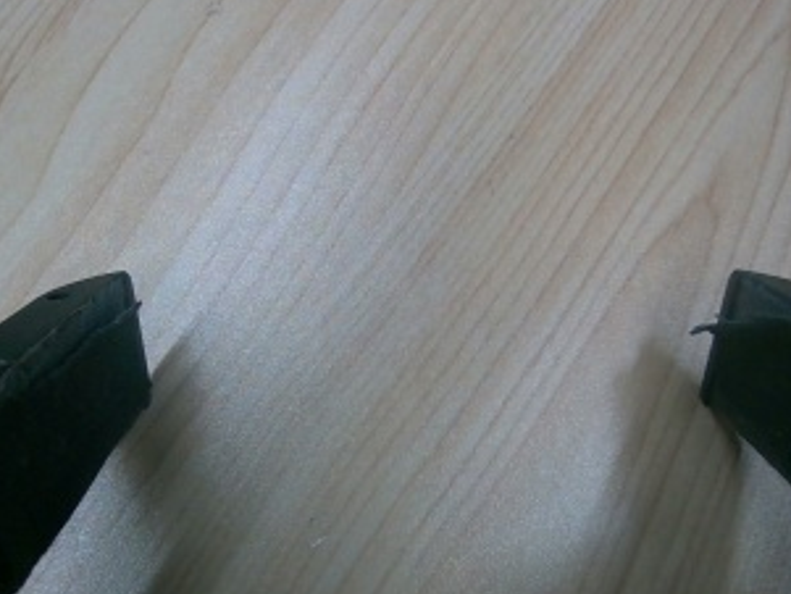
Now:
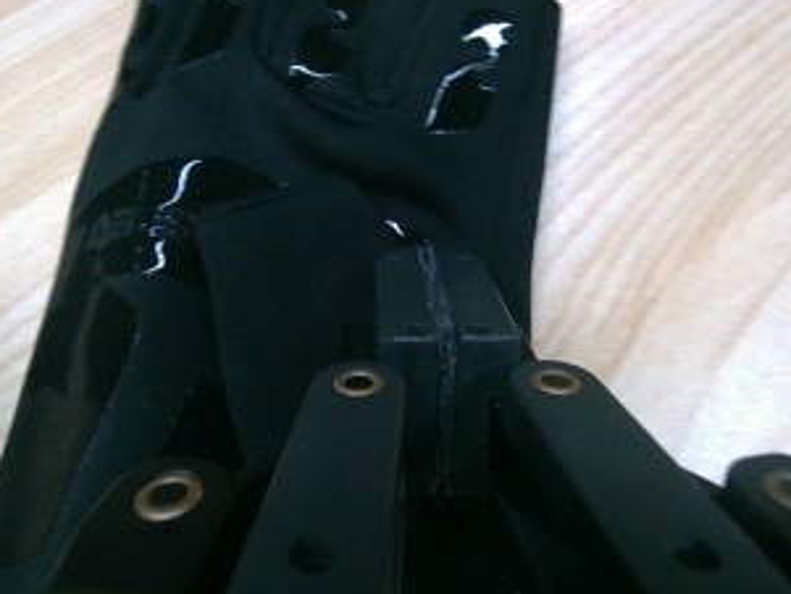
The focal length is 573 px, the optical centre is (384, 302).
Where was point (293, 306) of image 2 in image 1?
out of view
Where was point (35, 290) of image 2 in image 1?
out of view
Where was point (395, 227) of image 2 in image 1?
out of view
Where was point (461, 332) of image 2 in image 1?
out of view
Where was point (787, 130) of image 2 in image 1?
out of view
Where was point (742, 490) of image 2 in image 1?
on the gripper
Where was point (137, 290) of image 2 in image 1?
out of view
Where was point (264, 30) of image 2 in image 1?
out of view
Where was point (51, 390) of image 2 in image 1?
out of view
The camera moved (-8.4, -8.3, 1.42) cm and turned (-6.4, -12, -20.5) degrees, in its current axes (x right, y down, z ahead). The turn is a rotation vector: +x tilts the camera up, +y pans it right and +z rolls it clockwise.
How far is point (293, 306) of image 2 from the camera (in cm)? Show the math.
Same point in image 1: out of view, so can't triangulate
Depth by eye ≈ 10.2 cm
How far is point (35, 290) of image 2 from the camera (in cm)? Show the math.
Same point in image 1: out of view, so can't triangulate
Depth by eye ≈ 12.2 cm
